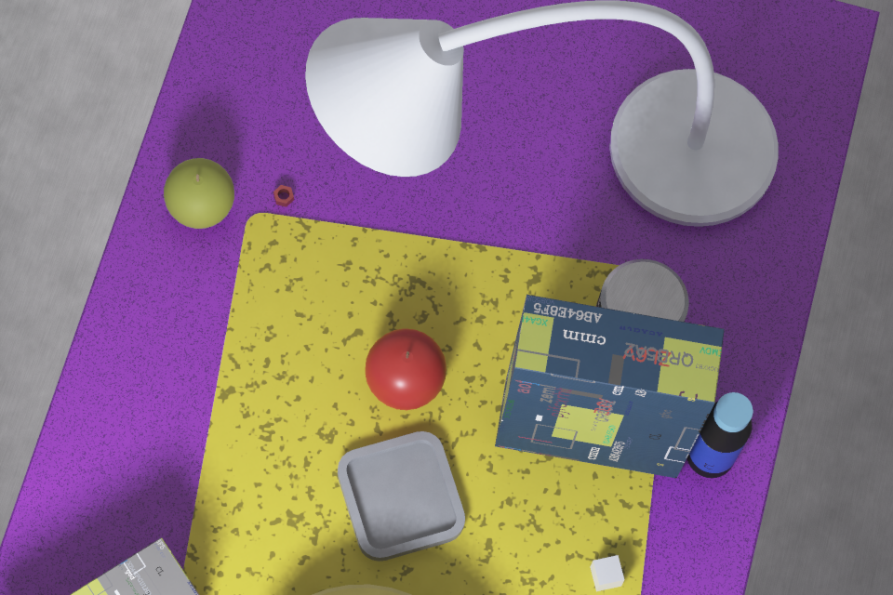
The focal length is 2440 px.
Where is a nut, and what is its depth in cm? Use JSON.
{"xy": [283, 190], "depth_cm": 216.0}
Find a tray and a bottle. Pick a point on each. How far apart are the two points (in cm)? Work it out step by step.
Tray: at (401, 495), depth ≈ 206.7 cm
Bottle: at (722, 436), depth ≈ 200.2 cm
Difference in the image plane ≈ 27.0 cm
Depth difference = 206.7 - 200.2 = 6.5 cm
Total distance = √(difference in the image plane² + depth difference²) = √(27.0² + 6.5²) = 27.8 cm
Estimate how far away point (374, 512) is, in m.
2.06
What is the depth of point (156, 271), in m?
2.13
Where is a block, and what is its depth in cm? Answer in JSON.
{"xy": [606, 573], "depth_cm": 203.4}
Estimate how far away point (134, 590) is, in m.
1.94
